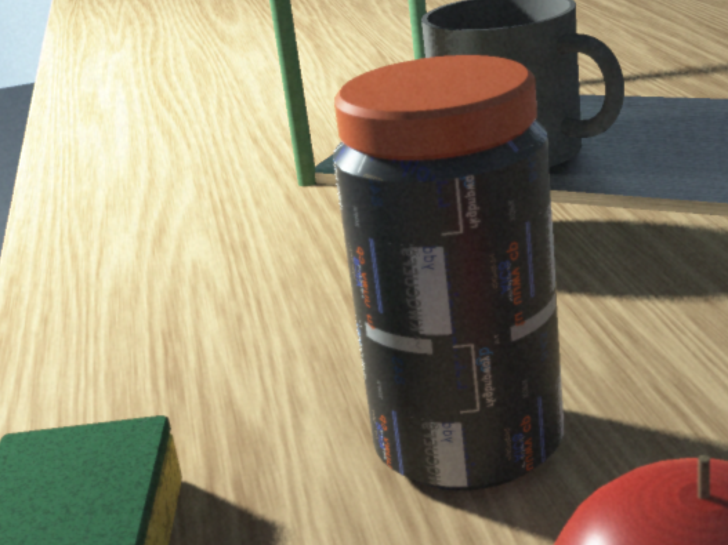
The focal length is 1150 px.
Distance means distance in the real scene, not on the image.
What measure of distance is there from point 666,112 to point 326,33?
1.349ft

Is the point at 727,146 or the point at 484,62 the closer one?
the point at 484,62

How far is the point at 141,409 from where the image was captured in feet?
1.522

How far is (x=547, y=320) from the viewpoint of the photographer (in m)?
0.372

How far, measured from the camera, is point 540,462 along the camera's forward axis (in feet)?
1.268

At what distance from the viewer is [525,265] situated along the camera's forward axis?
35.5cm

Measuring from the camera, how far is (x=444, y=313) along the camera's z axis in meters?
0.353

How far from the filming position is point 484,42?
604mm

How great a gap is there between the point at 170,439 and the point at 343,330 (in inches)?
4.82

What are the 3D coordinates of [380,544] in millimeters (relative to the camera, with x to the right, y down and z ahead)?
(5, 87, 368)

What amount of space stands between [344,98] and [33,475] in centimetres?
16.0

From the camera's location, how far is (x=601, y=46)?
0.597 meters

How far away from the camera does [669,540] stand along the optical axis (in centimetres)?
24.9

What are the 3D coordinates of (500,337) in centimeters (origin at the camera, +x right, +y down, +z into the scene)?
(4.3, 2.0, 35.9)

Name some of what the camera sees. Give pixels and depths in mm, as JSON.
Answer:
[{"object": "sponge", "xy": [64, 530], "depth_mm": 348}, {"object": "jar", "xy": [452, 266], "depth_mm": 346}]

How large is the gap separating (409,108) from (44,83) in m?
0.724
